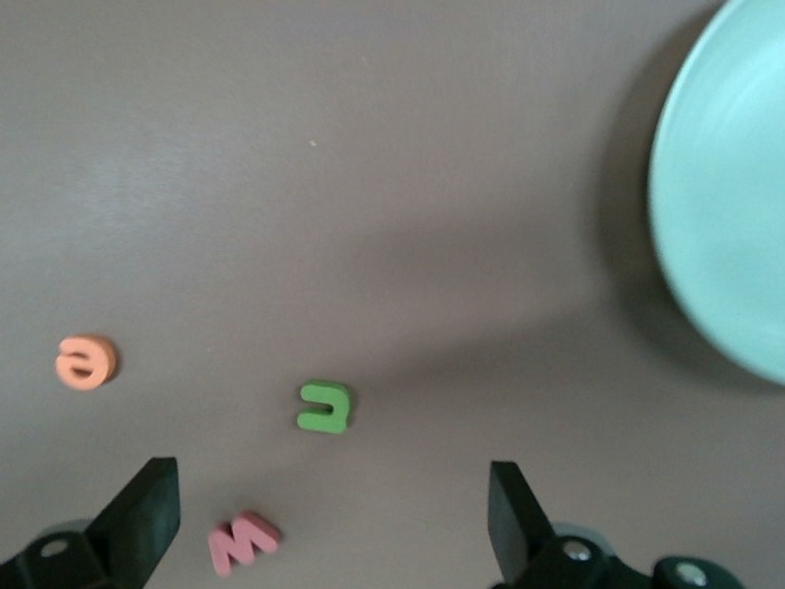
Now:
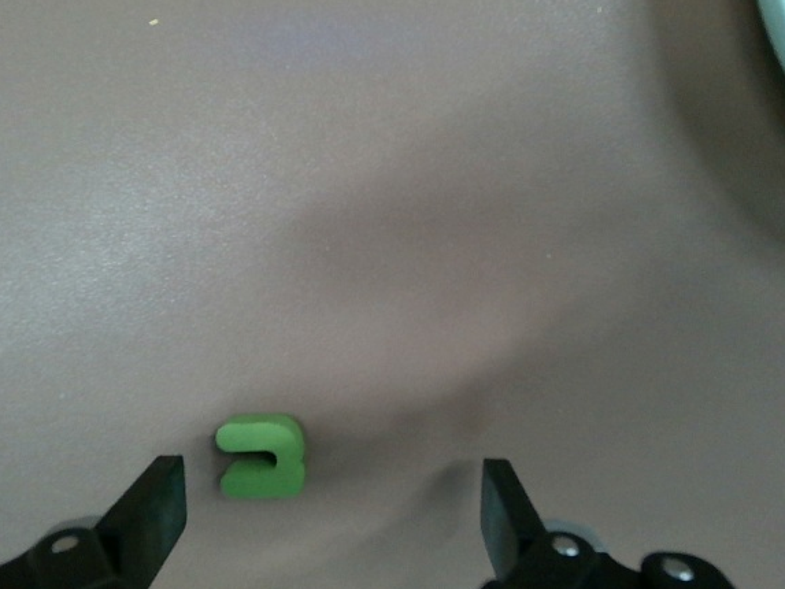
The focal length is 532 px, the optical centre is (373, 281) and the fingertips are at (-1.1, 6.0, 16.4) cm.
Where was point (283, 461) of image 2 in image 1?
[337, 412]
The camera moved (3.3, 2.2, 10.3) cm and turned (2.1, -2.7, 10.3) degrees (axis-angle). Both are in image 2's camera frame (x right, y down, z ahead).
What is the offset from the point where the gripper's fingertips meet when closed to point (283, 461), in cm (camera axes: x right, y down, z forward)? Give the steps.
Same point in image 1: (337, 412)
Lens distortion: small
Corrected for the turn = (337, 412) rotated by (-2.1, 2.7, -10.3) degrees = (388, 435)
Shift in x = 388 - 283 = 105 px
Pixels from centre = 388 - 373 = 15 px
Depth = (focal length · move right - pixels from centre · move ahead) / shift = (532 · 3.3 - 15 · 10.3) / 105 = (1755.6 - 154.5) / 105 = 1601.1 / 105 = 15.2 cm
Right of the camera = (x - centre x) · depth / focal length = (283 - 373) · 15.2 / 532 = -2.6 cm
Down from the camera = (y - centre y) · depth / focal length = (461 - 281) · 15.2 / 532 = 5.1 cm
From the fingertips = (right, down, depth) - fingertips = (-2.6, 5.1, 15.2) - (-1.1, 6.0, 16.4) = (-1.5, -0.9, -1.2) cm
Would closing now pinch that exact spot? yes
